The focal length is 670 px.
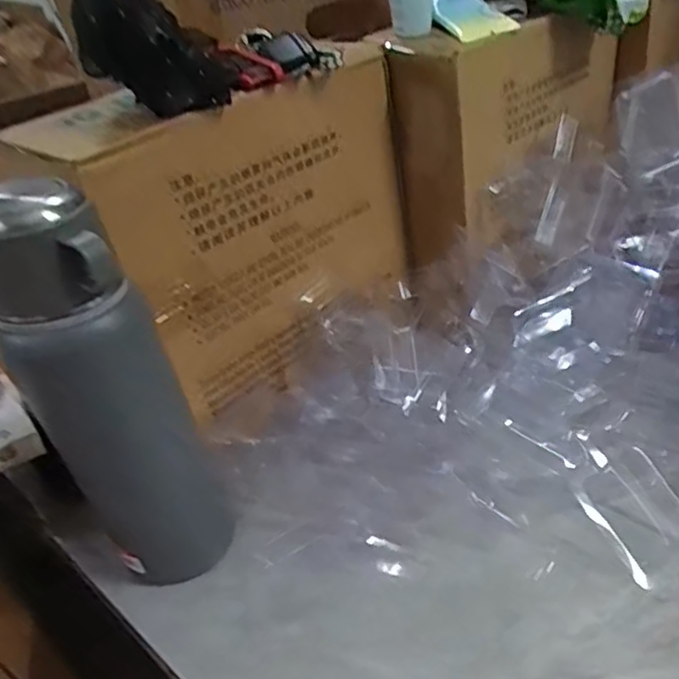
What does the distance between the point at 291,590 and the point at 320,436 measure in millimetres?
143

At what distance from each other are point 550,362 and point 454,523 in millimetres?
157

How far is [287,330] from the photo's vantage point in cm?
59.9

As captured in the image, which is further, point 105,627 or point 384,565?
point 105,627

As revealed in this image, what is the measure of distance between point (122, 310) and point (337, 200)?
0.247 m

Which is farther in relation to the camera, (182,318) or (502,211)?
(502,211)

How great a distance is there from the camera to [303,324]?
2.004 ft

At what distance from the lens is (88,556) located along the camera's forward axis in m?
0.532

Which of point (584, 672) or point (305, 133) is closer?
point (584, 672)

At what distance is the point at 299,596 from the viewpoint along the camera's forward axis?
0.466 metres

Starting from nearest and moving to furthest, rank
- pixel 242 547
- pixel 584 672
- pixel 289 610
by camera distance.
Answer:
pixel 584 672
pixel 289 610
pixel 242 547

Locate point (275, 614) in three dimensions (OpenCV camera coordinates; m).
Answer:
(-0.044, 0.193, 0.459)

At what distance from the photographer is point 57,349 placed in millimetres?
394

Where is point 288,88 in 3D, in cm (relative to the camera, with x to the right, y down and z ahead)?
(-3.3, -18.3, 53.4)

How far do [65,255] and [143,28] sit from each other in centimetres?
16.4

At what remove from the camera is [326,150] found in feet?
1.878

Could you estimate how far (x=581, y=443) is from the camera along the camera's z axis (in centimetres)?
49.8

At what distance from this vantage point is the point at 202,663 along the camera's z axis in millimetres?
440

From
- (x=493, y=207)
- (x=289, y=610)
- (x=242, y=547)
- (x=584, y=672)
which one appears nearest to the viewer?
(x=584, y=672)

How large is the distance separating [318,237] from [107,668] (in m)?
0.469

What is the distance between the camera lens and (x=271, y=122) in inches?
20.67

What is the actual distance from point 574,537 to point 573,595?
5.3cm

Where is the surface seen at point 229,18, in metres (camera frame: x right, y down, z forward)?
(-0.102, -0.314, 0.734)
